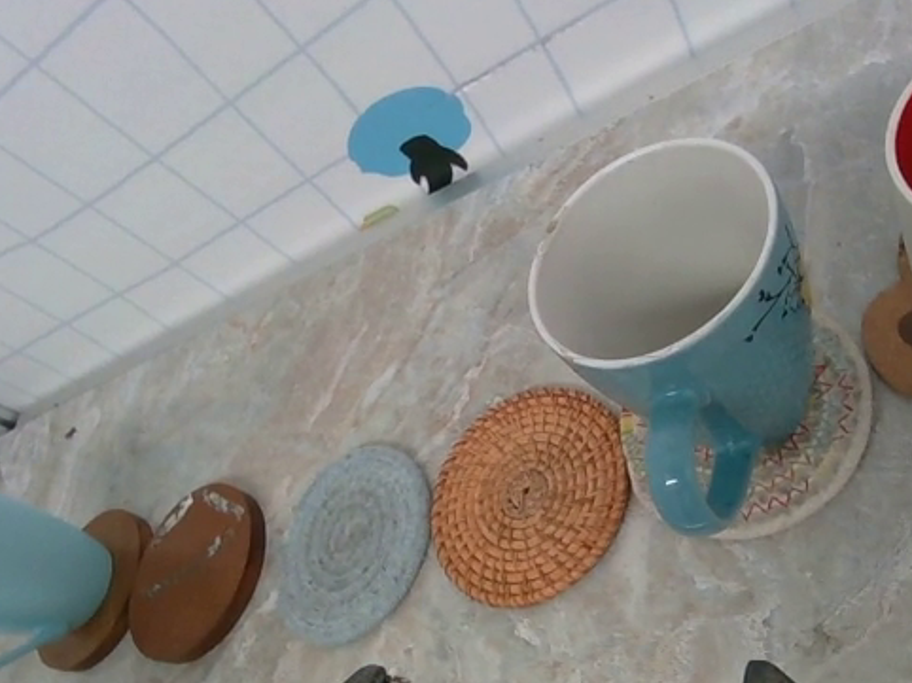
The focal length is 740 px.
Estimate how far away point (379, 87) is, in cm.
46.4
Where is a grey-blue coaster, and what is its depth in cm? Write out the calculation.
Pixel: (360, 528)
Edge pixels: (338, 643), (377, 445)
Size in the image = √((377 - 338)² + (643 - 445)²) = 202 px
Physical size ≈ 10.7 cm
Distance from the camera = focal length · physical size / size in the image = 740 · 10.7 / 202 = 39.2 cm
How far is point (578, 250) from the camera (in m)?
0.252
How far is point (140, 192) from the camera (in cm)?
52.6
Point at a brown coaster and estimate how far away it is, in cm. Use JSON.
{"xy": [532, 490], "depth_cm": 34.3}
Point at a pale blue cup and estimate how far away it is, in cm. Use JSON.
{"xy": [19, 574], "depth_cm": 43.0}
